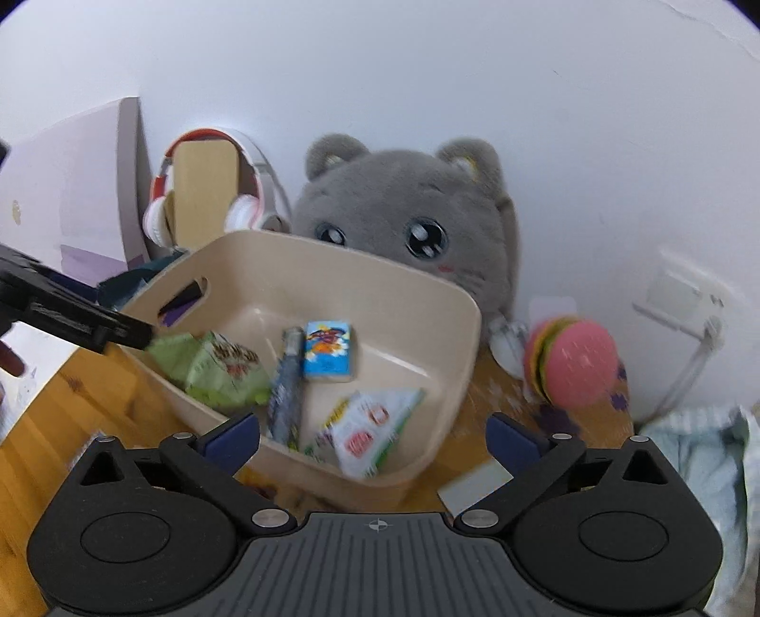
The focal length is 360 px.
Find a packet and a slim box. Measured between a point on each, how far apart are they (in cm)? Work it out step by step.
Packet: at (370, 426), depth ≈ 26.1 cm
Slim box: at (285, 389), depth ≈ 33.1 cm
Offset across the image ≈ 8.5 cm
Depth offset = 33.1 − 26.1 = 7.0 cm
Straight-line distance = √(offset across the image² + depth offset²) = √(8.5² + 7.0²) = 11.0 cm
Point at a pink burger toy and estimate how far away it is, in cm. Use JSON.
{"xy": [574, 361], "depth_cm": 28.4}
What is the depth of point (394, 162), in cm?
33.5
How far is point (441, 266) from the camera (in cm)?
36.0
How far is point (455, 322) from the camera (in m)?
0.318
